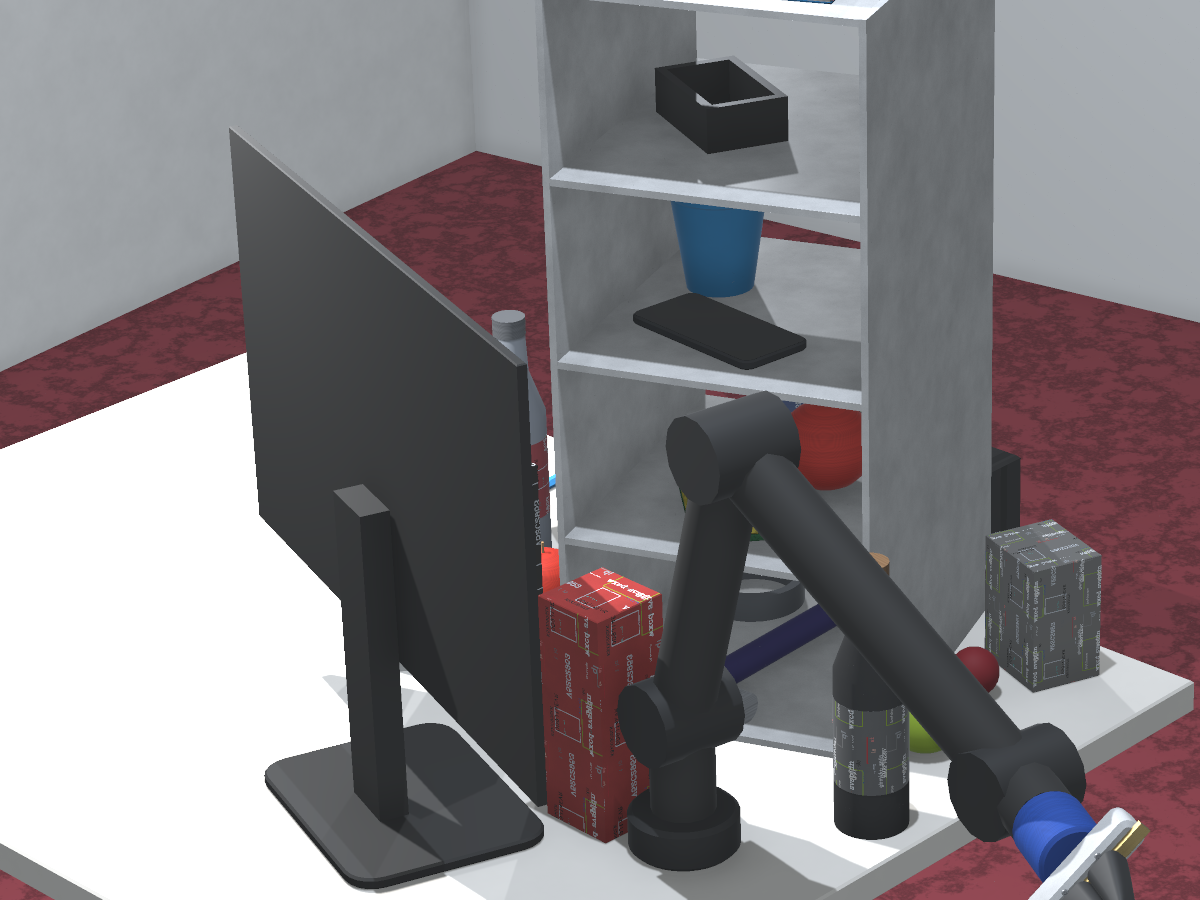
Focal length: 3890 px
Q: Give the depth of the monitor seen at [395, 532] relative to the camera. In m, please.
A: 3.01 meters.
Q: Give the depth of the box seen at [584, 690] relative to the camera. In m, please.
A: 3.04 meters.
Q: What's the additional depth of the spot at [1003, 499] compared with the bottle seen at [868, 748], in m?
A: 1.72 meters.
Q: Find the distance between the phone seen at [720, 331] and the camera. In m, please.
A: 3.18 meters.
Q: Let me know whether the spot at [971, 527] is farther from the camera than 2 meters.
A: Yes.
Q: Tell me the distance from the camera to the spot at [392, 768]. In m, please.
A: 3.10 meters.
Q: Looking at this photo, what's the depth of the spot at [909, 323], in m?
A: 3.12 meters.
